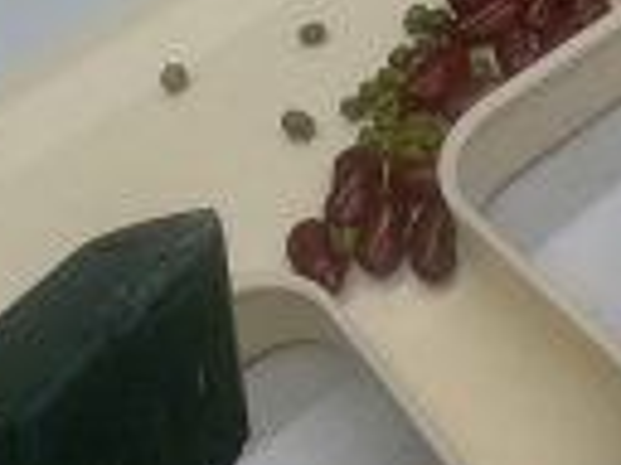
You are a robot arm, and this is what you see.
Estimate the real-world distance between the spot at pixel x=468, y=375 and the spot at pixel x=545, y=75. Give it in inches. Leave out the unit.
1.9
What is the depth value of the spot at pixel x=356, y=254? Give it in inches. Leave out the unit.
6.9
The spot at pixel x=118, y=171 from the spot at pixel x=278, y=244, distance? Give it in inches. Leave out the unit.
1.6
